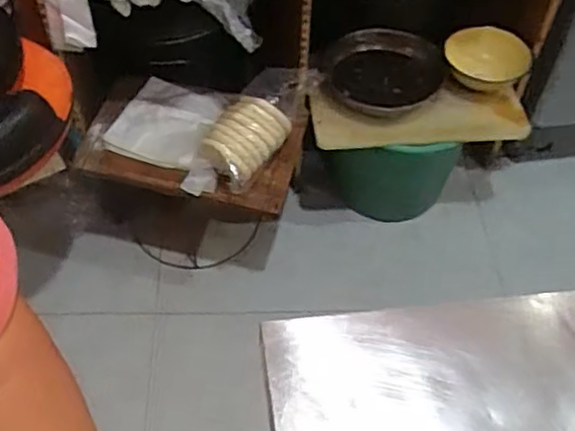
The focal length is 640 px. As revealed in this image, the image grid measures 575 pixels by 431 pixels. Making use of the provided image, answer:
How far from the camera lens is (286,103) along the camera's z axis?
4.497 feet

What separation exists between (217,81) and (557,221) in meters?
0.884

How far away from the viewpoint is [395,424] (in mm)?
512

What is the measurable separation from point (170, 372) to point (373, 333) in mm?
859

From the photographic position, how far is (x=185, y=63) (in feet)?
4.472

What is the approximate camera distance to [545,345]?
0.555 metres

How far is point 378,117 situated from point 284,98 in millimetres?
196

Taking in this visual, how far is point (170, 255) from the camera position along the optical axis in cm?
149.4

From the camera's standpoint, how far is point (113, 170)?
1.260 m

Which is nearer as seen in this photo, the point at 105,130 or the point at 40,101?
the point at 40,101

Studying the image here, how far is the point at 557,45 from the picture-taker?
4.224 feet

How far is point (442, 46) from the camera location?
1.309 meters

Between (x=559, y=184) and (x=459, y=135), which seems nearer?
(x=459, y=135)

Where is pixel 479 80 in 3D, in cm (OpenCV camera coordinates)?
(36.7, -26.1, 128.1)

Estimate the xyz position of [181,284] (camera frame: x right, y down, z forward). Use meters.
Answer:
(-0.244, 0.158, 1.459)

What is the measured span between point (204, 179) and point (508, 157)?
0.754 meters

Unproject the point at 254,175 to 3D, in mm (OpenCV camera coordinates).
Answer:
(-68, -81, 1285)

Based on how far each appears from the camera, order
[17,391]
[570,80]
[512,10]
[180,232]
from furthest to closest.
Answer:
1. [180,232]
2. [570,80]
3. [512,10]
4. [17,391]

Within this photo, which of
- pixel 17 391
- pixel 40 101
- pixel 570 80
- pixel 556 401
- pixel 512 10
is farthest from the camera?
pixel 570 80

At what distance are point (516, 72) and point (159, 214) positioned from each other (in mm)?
853

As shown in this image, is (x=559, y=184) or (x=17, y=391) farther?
(x=559, y=184)

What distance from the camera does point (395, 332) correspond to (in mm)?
559

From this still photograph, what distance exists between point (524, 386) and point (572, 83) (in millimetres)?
1027
